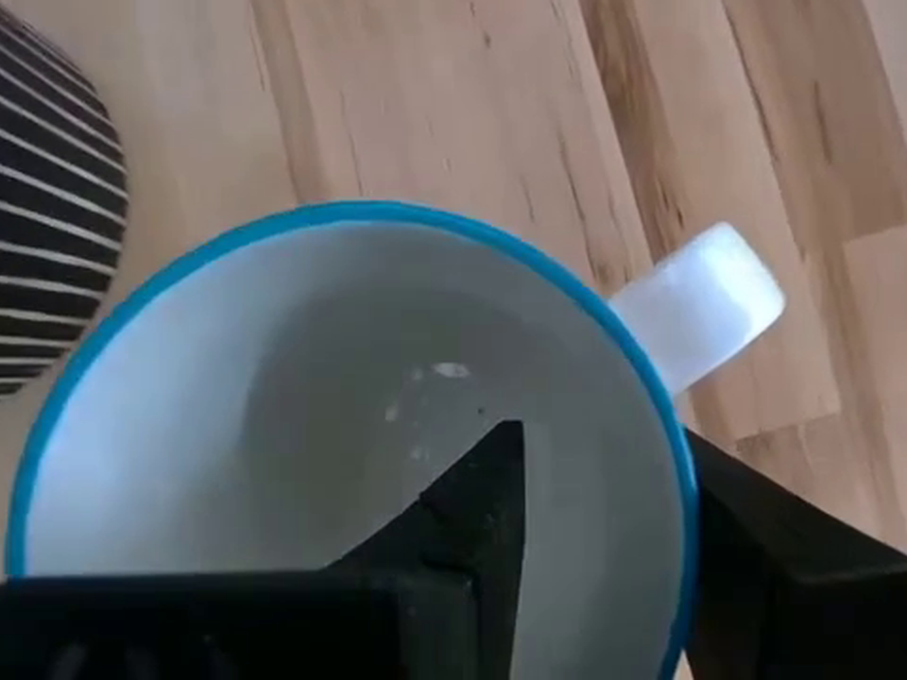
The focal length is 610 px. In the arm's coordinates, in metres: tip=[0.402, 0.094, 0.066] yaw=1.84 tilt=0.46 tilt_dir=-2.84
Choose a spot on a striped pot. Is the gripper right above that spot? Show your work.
Striped pot: pixel (19, 153)
Spot straight below the gripper: (573, 429)
Gap right in the picture ≈ -0.131 m
Gap up in the picture ≈ 0.065 m
Picture right, in the arm's axes = (cos(yaw), sin(yaw)) = (cos(1.84), sin(1.84)) = (-0.266, 0.964)
Picture up, in the arm's axes = (-sin(yaw), cos(yaw)) = (-0.964, -0.266)
Move = gap right × picture right + gap up × picture up = -0.131 × (-0.266, 0.964) + 0.065 × (-0.964, -0.266) = (-0.028, -0.144) m
New position = tip + move = (0.402, 0.094) + (-0.028, -0.144) = (0.374, -0.050) m
Length of the move = √((-0.028)² + (-0.144)²) = 0.147 m
Lined up (within 0.02 m)? 0.147 ≥ 0.02, so no
